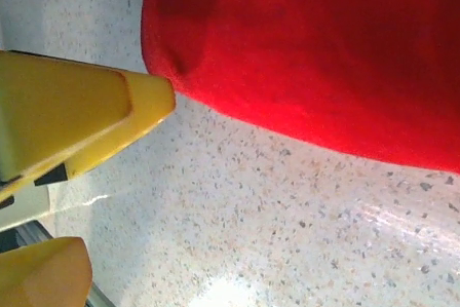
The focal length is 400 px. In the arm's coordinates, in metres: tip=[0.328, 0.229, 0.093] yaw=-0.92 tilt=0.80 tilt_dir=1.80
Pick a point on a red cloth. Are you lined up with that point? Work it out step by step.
Red cloth: at (397, 11)
Going straight down, the gripper lands at: (427, 174)
Offset right in the picture ≈ 0.001 m
Offset up in the picture ≈ 0.058 m
Picture right, in the arm's axes = (cos(yaw), sin(yaw)) = (cos(-0.92), sin(-0.92)) = (0.606, -0.796)
Picture up, in the arm's axes = (-sin(yaw), cos(yaw)) = (0.796, 0.606)
Move = offset right × picture right + offset up × picture up = 0.001 × (0.606, -0.796) + 0.058 × (0.796, 0.606) = (0.047, 0.034) m
New position = tip + move = (0.328, 0.229) + (0.047, 0.034) = (0.375, 0.263) m
Length of the move = √(0.047² + 0.034²) = 0.058 m
Lined up (within 0.02 m)? 0.058 ≥ 0.02, so no
